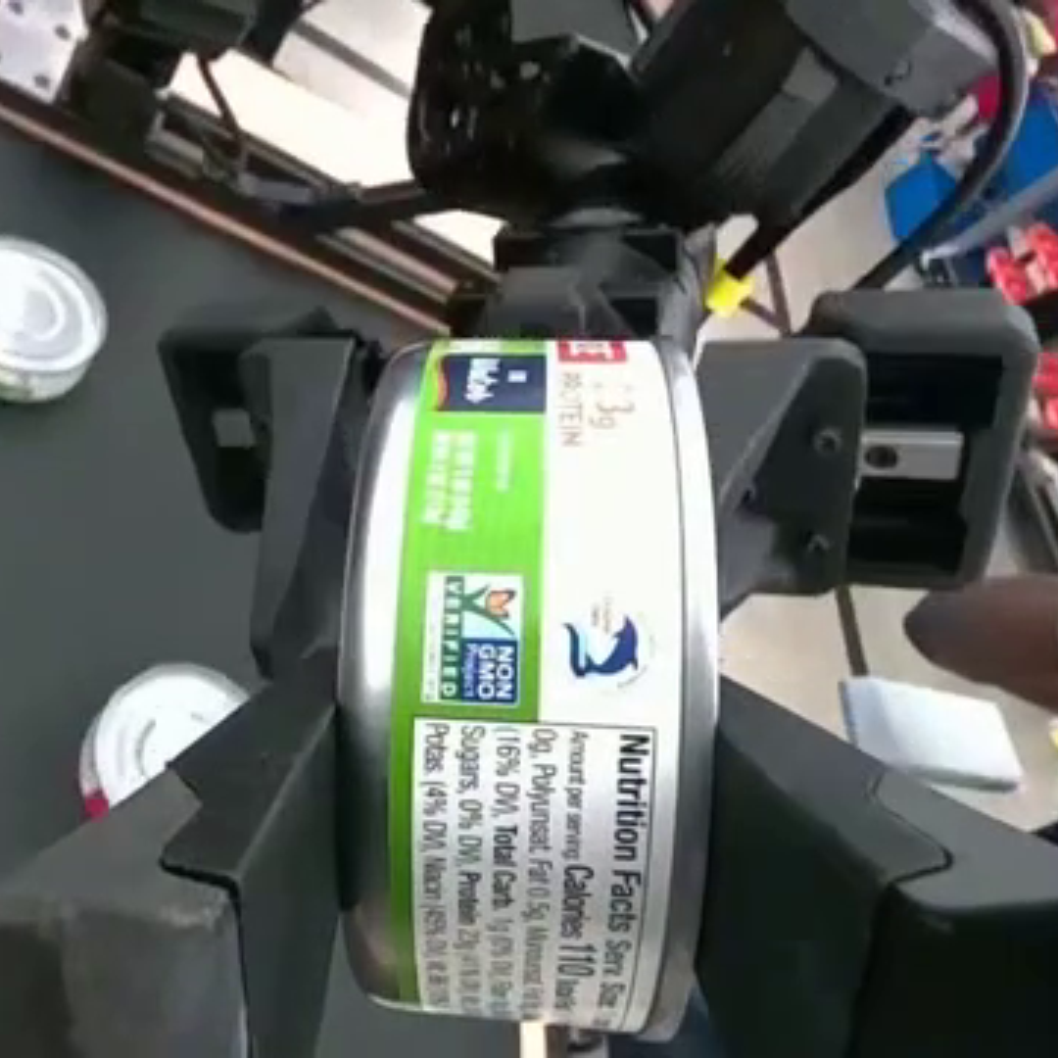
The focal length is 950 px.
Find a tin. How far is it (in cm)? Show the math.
Position in the image: (530, 562)
Endpoints: (342, 673), (715, 693)
Size in the image = √((715 − 342)² + (693 − 673)²) = 374 px
True size ≈ 3.3 cm
Depth = focal length × true size / size in the image = 950 × 3.3 / 374 = 8.4 cm
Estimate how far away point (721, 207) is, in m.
0.256
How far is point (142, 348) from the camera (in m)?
0.575
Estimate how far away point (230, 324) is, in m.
0.233
